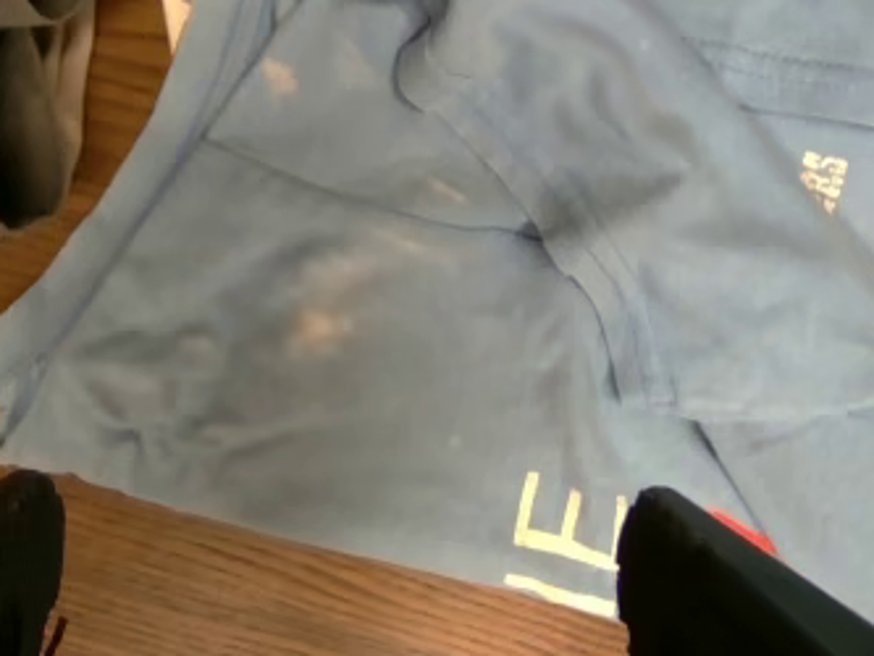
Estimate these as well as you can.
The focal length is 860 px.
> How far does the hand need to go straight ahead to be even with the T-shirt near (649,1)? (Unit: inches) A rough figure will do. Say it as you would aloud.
Seven inches
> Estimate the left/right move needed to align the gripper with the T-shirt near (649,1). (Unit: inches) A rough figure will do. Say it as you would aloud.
Three inches right
